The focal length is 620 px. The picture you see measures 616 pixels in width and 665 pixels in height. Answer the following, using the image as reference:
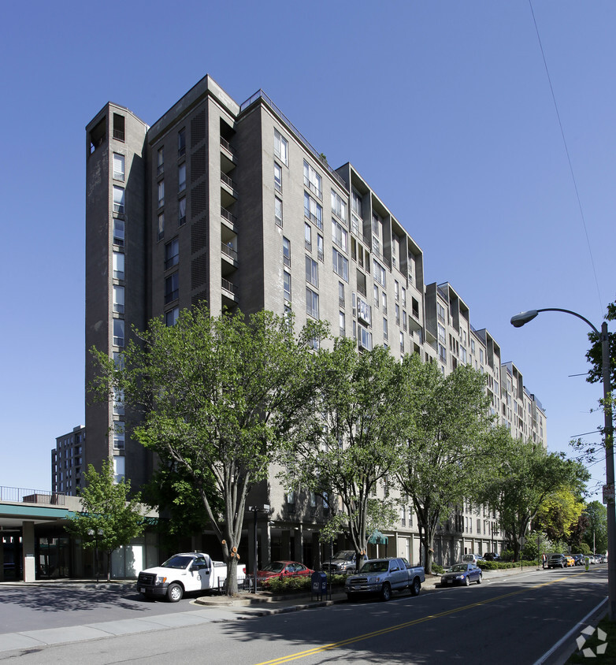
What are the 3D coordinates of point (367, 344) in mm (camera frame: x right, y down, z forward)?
(5172, 1062, 53938)

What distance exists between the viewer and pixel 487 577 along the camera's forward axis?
146 feet

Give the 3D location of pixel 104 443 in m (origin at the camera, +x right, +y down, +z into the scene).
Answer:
(-13.73, 7.46, 41.81)

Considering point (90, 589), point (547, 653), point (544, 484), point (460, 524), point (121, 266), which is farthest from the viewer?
point (460, 524)

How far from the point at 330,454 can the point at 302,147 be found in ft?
89.6

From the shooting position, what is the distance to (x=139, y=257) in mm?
46531

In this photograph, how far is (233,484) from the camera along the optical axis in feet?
86.3

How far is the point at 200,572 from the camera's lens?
26.6 m

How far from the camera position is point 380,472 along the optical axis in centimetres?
3556

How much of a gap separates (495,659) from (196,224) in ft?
116

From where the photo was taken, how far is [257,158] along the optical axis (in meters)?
43.8

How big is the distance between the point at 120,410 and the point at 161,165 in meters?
18.8

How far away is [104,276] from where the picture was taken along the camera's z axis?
44938 mm

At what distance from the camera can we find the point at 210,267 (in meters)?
40.8

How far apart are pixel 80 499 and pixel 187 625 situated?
17.9 metres

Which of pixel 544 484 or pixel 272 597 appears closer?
pixel 272 597

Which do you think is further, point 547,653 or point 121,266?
point 121,266

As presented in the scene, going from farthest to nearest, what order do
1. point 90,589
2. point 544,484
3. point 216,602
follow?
1. point 544,484
2. point 90,589
3. point 216,602

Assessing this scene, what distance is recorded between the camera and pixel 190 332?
1006 inches

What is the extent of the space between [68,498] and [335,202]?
31710 mm

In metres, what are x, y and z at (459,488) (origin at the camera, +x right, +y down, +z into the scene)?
(9.44, 9.68, 38.59)

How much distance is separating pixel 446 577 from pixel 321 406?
1303cm
